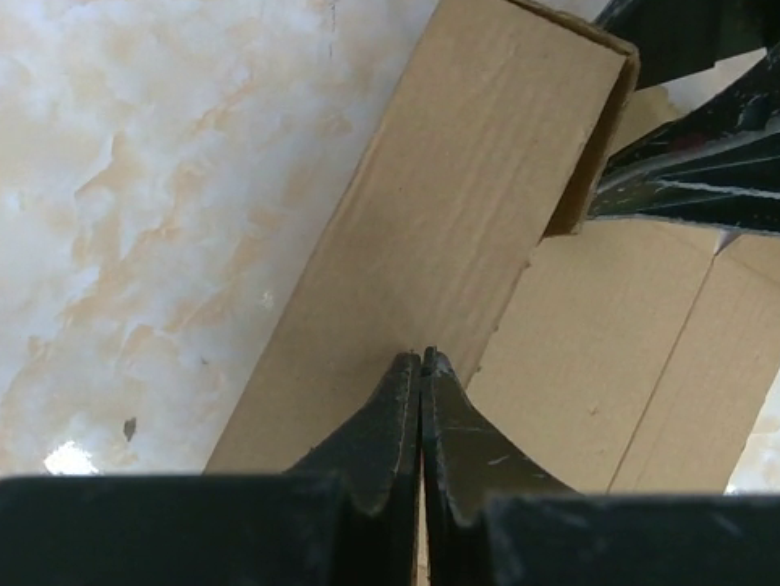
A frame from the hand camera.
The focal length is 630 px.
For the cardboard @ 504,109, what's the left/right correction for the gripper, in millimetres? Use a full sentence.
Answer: The horizontal offset in the image from the tool tip to the cardboard @ 504,109 is 20 mm right.
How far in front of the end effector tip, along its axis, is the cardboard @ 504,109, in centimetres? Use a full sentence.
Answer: The remaining forward travel before the fingers are even with the cardboard @ 504,109 is 5.5 cm.
